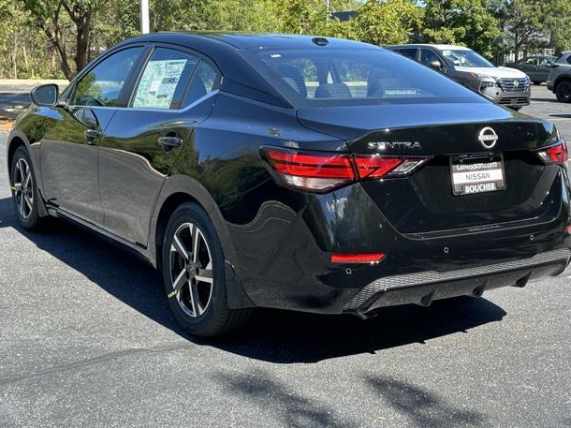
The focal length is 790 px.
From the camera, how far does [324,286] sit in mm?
3628

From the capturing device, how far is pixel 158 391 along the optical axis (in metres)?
3.66

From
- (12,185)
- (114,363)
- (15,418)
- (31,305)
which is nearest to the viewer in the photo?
(15,418)

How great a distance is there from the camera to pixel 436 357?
4157 mm

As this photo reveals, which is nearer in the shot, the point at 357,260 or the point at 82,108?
the point at 357,260

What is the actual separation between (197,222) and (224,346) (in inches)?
27.0

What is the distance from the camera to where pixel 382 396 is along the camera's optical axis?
12.0 ft

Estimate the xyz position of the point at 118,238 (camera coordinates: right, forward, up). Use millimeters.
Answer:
(-1079, 5133, -157)

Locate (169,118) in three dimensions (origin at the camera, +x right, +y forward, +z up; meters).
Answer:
(-0.66, 4.53, 0.54)

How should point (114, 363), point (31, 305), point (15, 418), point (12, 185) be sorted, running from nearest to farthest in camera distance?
1. point (15, 418)
2. point (114, 363)
3. point (31, 305)
4. point (12, 185)

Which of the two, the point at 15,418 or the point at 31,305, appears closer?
the point at 15,418

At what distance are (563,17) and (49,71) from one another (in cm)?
3512

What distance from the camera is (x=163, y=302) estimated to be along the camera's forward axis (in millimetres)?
5005

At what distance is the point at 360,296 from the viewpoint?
3641mm

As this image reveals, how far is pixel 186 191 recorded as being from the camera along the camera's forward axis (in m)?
4.22

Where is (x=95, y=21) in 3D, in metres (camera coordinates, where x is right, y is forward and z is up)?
(-7.56, 31.67, 7.69)

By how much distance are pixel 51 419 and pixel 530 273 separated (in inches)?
94.9

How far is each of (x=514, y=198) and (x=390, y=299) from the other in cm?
84

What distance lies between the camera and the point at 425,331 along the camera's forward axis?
4.58 meters

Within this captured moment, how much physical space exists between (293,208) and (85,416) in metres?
1.28

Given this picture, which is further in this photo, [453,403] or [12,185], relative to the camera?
[12,185]

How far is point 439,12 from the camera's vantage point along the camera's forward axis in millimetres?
49820

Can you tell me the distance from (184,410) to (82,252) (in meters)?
3.03
